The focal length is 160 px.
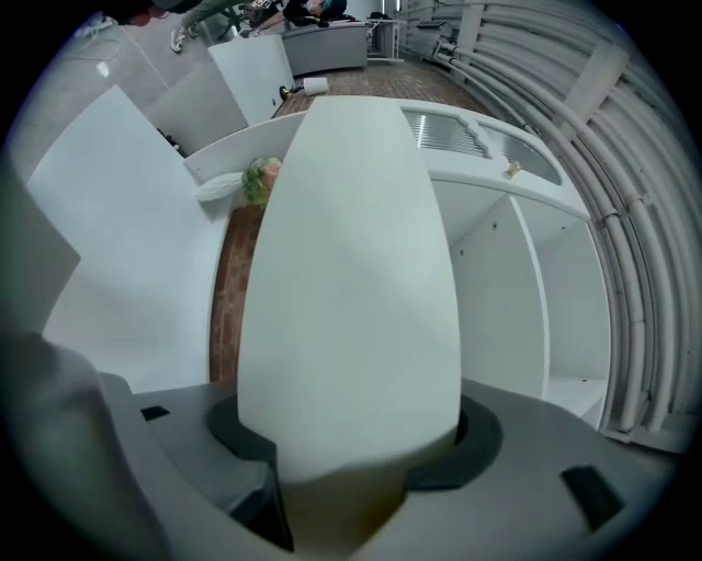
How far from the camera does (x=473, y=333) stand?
30.7cm

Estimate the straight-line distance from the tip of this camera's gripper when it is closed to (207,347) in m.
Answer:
0.624

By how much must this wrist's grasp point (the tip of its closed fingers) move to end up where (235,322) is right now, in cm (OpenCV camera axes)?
(-37.6, 8.9, 36.1)

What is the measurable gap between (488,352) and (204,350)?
79.6 cm

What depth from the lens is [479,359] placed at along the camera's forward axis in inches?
10.86

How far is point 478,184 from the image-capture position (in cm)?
20.7

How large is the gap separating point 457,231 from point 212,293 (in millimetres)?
783

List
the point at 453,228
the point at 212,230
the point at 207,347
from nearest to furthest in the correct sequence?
the point at 453,228 → the point at 207,347 → the point at 212,230

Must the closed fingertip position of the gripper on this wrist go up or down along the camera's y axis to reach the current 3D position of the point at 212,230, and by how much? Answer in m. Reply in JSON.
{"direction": "up", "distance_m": 0.243}

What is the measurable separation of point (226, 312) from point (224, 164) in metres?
0.507

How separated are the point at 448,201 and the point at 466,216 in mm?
69

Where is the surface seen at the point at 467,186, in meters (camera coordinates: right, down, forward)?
(0.188, -0.151, 0.216)

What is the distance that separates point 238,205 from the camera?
22.83 inches

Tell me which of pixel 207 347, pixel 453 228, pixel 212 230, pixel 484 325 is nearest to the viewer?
pixel 484 325

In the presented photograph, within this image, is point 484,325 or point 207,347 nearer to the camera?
point 484,325

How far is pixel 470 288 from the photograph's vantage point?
1.067 ft

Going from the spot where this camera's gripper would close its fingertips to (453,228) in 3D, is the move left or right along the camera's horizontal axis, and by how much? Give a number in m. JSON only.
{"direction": "right", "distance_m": 0.232}

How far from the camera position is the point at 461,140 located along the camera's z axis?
25.41 inches

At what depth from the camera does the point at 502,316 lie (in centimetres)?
22.9

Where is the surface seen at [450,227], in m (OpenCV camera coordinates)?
(0.214, -0.114, 0.323)

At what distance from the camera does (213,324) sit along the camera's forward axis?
478 mm

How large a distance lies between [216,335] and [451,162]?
775 millimetres

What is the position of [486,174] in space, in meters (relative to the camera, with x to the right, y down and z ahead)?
(0.212, -0.166, 0.192)

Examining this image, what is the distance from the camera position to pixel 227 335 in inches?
18.17

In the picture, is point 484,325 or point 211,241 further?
point 211,241

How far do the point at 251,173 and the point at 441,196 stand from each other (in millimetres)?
483
